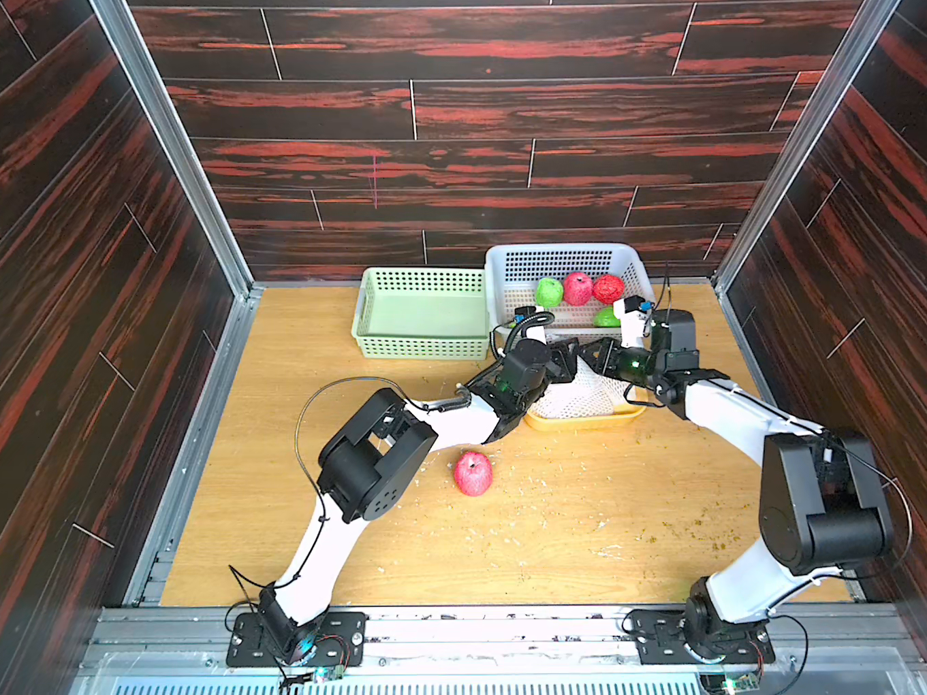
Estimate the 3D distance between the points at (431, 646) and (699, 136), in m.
1.007
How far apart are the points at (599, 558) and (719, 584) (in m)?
0.222
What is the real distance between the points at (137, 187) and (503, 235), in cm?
71.8
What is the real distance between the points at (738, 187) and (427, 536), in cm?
93.8
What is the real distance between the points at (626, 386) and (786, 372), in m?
0.434
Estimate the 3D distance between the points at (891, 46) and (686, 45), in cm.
30.5
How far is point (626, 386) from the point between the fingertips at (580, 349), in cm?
12.9
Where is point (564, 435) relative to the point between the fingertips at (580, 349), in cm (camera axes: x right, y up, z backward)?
-2.2, -16.8, -3.4
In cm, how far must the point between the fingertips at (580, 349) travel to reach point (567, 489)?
25.7
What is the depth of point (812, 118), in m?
0.908
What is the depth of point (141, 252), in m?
0.877
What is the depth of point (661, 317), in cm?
74.3
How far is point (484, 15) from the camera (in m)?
0.785
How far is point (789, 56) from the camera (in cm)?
85.3
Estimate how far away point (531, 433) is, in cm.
96.7
